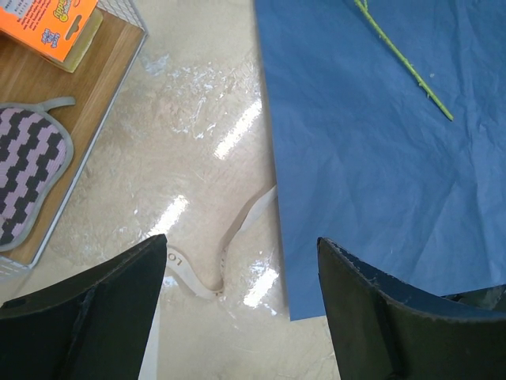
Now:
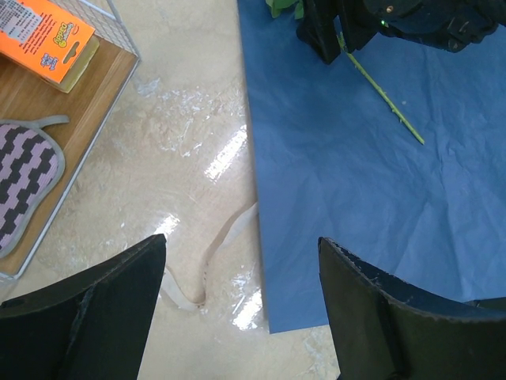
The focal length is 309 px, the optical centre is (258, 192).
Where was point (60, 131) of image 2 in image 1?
[66, 113]
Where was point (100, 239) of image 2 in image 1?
[114, 226]
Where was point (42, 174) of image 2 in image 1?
[50, 160]
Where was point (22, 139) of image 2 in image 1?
[27, 124]
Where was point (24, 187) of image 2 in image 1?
[33, 174]
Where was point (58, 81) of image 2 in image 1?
[61, 60]
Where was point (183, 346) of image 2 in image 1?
[201, 333]
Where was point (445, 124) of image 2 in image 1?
[476, 98]
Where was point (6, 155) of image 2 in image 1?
[12, 141]
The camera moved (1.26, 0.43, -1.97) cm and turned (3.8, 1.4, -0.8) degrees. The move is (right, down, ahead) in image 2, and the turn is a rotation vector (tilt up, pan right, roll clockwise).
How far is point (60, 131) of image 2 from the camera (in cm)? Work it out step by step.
In image 1: (66, 113)
Lens distortion: small
Without the rotation = (66, 113) rotated by (-3.8, -1.4, 0.8) degrees = (59, 131)
Disparity in x = 59 − 60 = -1 px, too small to triangulate
Estimated depth ≈ 35.1 cm
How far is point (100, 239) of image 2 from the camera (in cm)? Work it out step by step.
In image 1: (114, 226)
Lens distortion: small
Without the rotation = (114, 226) rotated by (-3.8, -1.4, 0.8) degrees = (103, 245)
Disparity in y = 245 − 239 = 6 px, too small to triangulate
Estimated depth ≈ 36.5 cm
